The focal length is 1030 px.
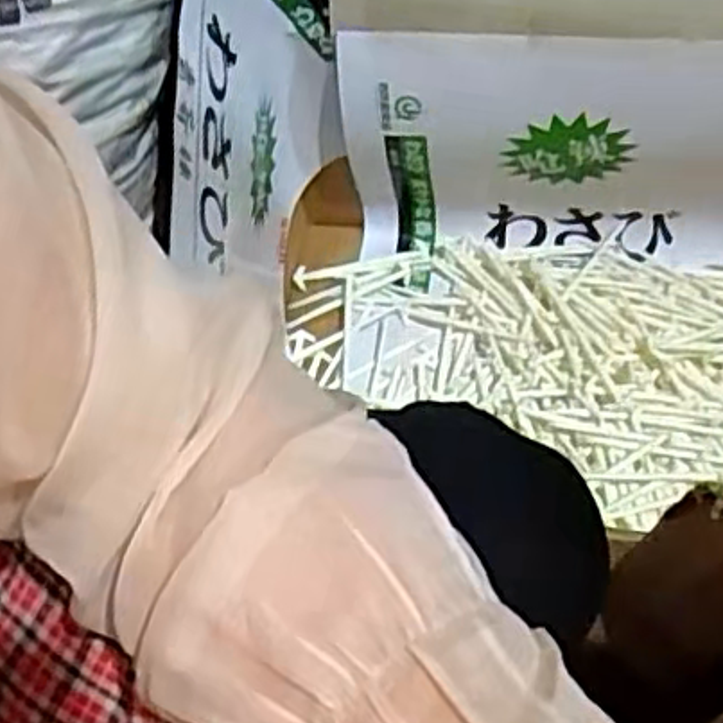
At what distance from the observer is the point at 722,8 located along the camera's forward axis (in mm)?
758

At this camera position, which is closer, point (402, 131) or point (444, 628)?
point (444, 628)

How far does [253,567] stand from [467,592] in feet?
0.197

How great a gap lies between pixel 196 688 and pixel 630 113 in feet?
2.179

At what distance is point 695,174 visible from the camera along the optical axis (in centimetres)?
87.9

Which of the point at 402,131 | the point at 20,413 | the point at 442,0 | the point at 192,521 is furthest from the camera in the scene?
the point at 402,131

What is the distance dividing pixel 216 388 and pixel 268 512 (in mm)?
41

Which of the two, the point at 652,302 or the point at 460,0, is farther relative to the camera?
the point at 652,302

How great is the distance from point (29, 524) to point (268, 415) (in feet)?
0.251

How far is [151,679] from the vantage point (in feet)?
0.973

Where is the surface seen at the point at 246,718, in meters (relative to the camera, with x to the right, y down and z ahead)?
(-0.030, 0.095, 0.282)

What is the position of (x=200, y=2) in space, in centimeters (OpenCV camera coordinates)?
(-10.6, -23.8, 68.2)

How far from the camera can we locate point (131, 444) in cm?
29.7

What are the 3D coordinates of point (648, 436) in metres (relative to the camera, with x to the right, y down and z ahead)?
(0.239, 0.062, 0.848)

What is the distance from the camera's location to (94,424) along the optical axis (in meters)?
0.287

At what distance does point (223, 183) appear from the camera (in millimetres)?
730

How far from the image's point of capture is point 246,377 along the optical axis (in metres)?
0.314

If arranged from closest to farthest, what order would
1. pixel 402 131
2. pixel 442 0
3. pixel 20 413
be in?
pixel 20 413 < pixel 442 0 < pixel 402 131

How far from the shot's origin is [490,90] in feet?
2.709

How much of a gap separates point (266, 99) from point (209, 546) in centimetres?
58.9

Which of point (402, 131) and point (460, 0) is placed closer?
point (460, 0)

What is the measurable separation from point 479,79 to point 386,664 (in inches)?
24.93

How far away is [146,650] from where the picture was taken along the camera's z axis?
29.8cm
